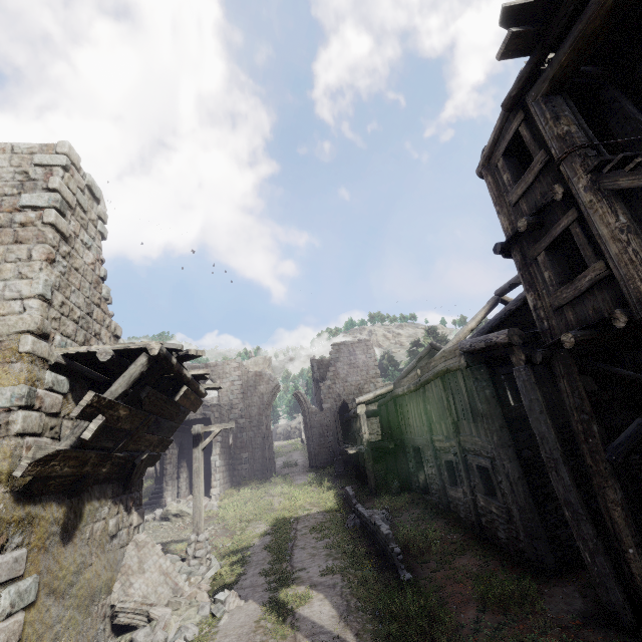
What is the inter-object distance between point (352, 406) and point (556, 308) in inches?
679

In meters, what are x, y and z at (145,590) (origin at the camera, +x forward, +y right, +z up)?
(8.23, -4.49, -6.90)

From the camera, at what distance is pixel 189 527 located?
1602 centimetres

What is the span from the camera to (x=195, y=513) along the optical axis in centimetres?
1106

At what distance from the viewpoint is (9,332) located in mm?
5707

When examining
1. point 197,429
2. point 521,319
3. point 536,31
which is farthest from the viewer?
point 197,429

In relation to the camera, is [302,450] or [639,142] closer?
[639,142]

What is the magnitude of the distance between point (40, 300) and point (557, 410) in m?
12.9

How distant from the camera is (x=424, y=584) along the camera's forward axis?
7.93 metres

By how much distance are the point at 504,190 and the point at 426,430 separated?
33.0 feet

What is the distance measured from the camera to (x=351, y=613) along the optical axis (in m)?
6.96

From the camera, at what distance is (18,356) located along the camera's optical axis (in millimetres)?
5598

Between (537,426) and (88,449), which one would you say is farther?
(537,426)

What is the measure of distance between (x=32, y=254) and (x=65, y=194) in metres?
1.76

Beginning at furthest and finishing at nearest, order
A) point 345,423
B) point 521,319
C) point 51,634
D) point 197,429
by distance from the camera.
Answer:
point 345,423 → point 197,429 → point 521,319 → point 51,634

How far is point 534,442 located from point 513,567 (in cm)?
313

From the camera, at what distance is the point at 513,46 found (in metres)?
6.22

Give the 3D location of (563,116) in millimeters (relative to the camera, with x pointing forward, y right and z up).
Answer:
(6328, 4776, 4024)

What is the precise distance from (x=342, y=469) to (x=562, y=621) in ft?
59.7

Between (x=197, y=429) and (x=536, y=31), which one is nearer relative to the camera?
(x=536, y=31)

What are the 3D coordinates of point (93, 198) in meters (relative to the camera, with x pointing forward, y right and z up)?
(8.65, -6.12, 3.31)

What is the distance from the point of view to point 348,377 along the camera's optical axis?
101 feet

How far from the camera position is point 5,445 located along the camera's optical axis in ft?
16.6
